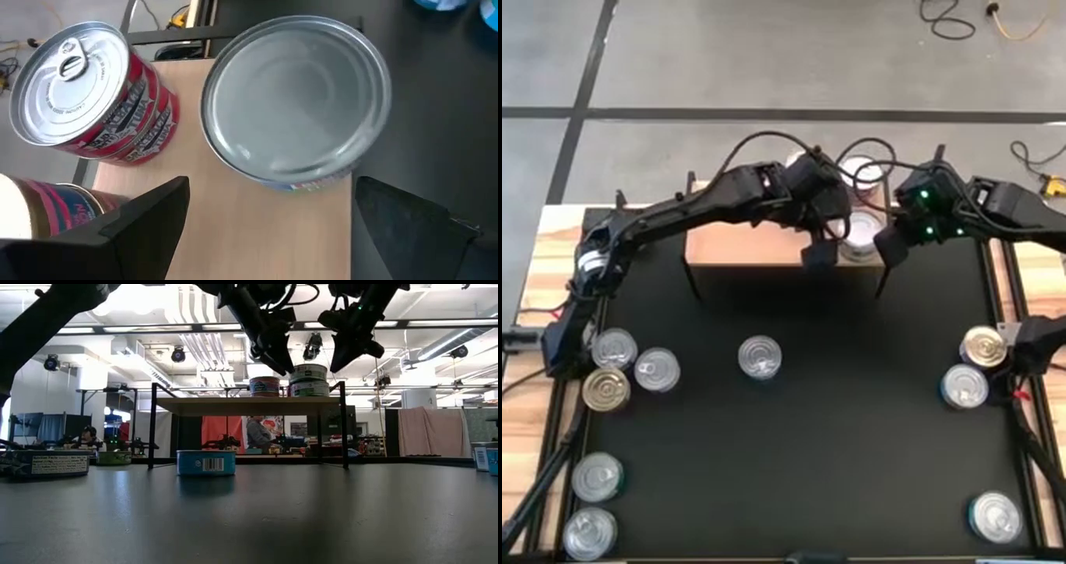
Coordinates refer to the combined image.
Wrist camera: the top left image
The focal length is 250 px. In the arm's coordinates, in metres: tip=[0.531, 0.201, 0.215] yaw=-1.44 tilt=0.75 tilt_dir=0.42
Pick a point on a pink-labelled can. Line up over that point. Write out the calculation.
Pink-labelled can: pixel (39, 210)
Going straight down, the gripper lands at: (274, 186)
Offset right in the image ≈ -0.099 m
Offset up in the image ≈ -0.011 m
Image right, in the arm's axes = (cos(yaw), sin(yaw)) = (cos(-1.44), sin(-1.44)) = (0.130, -0.991)
Image up, in the arm's axes = (-sin(yaw), cos(yaw)) = (0.991, 0.130)
Move = offset right · image right + offset up · image up = -0.099 · (0.130, -0.991) + (-0.011) · (0.991, 0.130) = (-0.024, 0.097) m
Target = tip + move = (0.531, 0.201) + (-0.024, 0.097) = (0.507, 0.298) m
Length of the move = √((-0.024)² + 0.097²) = 0.100 m
Lined up already (within 0.02 m)? 0.100 ≥ 0.02, so no
